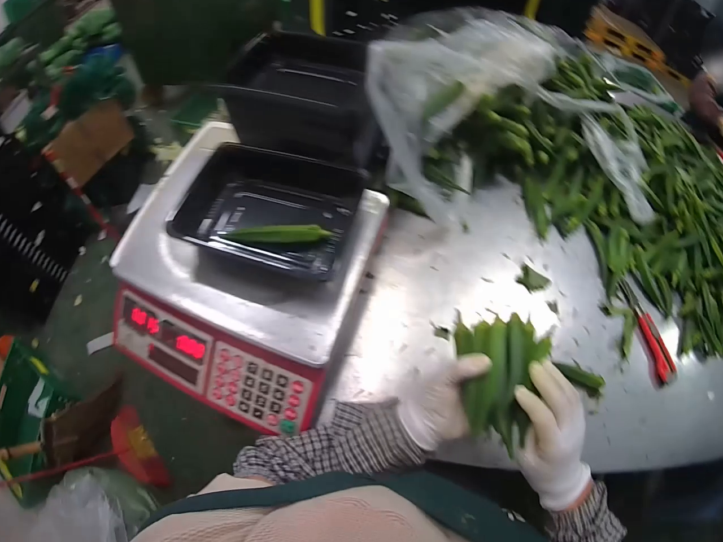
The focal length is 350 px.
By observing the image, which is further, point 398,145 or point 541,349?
point 398,145

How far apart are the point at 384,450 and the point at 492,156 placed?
0.489 m

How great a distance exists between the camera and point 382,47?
31.4cm

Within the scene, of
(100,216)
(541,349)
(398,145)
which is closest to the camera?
(541,349)

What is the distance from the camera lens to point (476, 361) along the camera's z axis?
0.961 ft

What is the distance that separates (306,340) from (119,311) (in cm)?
28.4

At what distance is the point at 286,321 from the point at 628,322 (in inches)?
20.52

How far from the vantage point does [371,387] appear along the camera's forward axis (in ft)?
1.357

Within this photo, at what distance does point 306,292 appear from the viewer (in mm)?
360

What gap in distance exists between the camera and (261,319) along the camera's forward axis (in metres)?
0.340

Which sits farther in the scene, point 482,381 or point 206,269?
point 206,269

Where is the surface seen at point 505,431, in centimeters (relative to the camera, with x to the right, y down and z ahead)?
(13.1, 15.2, 27.8)

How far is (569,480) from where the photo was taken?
0.241 meters

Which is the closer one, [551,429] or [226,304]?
[551,429]

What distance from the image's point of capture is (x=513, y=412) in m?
0.281

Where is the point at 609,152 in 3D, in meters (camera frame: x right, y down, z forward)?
(0.447, -0.212, 0.481)

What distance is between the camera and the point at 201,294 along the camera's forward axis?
0.353 meters

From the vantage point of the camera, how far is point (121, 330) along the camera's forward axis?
38.2 cm

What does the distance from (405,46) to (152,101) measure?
2.262m

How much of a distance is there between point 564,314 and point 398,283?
258 millimetres

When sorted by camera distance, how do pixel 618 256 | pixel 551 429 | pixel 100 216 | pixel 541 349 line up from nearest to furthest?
pixel 551 429, pixel 541 349, pixel 618 256, pixel 100 216

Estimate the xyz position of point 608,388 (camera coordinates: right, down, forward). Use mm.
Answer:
(361, 181, 395)

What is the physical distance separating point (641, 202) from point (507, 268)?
0.321m
